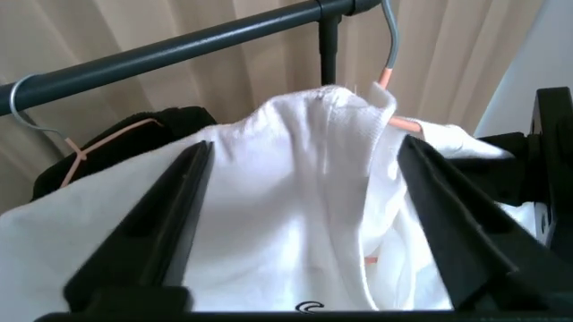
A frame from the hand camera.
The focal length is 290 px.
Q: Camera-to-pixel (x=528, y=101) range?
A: Approx. 81.1 cm.
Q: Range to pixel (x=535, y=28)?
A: Approx. 71.5 cm.
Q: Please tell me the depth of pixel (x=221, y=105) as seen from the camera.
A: Approx. 69.6 cm.
